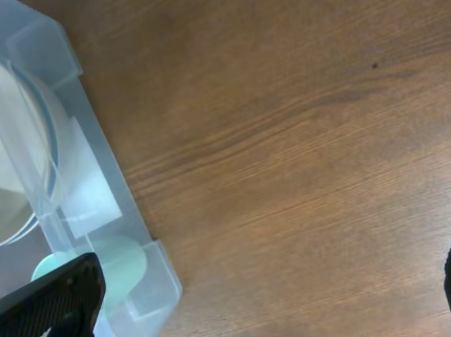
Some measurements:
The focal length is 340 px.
Looking at the image, does the container @ <39, 133> sit to the right of the end effector?
Options: No | Yes
No
how far in front of the tool tip is the container @ <39, 133>, along the approach
Options: 32 centimetres | 53 centimetres | 19 centimetres | 88 centimetres
19 centimetres
